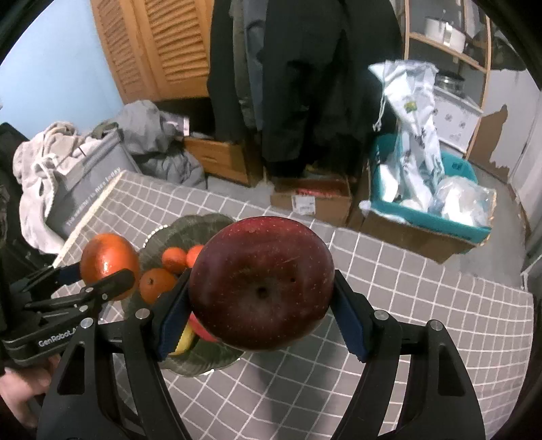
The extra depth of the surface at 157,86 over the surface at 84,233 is 11 in.
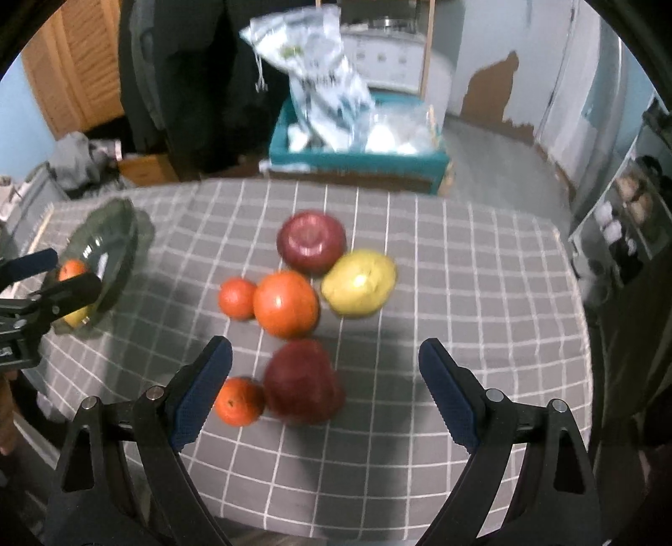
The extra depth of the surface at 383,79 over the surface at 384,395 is 12 in.
